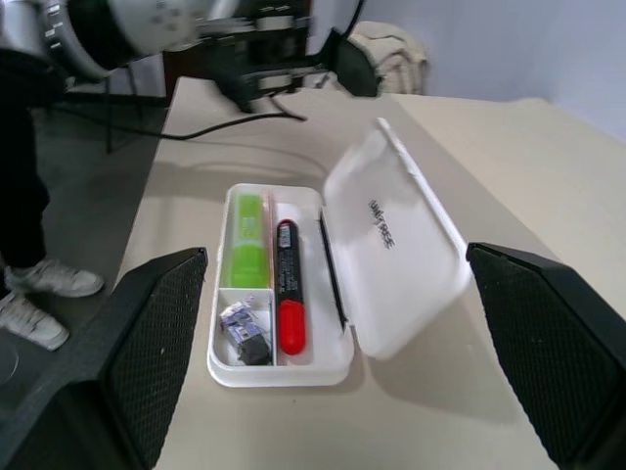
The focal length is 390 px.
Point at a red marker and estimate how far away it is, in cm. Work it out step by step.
Location: (290, 296)
Edge pixels: (276, 288), (301, 287)
Apparent size = √((301 - 276)² + (288 - 287)²) = 25 px
True size ≈ 1.8 cm
Distance = focal length · true size / apparent size = 390 · 1.8 / 25 = 28.1 cm
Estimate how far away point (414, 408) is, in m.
0.223
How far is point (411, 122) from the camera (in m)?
0.587
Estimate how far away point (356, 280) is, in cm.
27.8
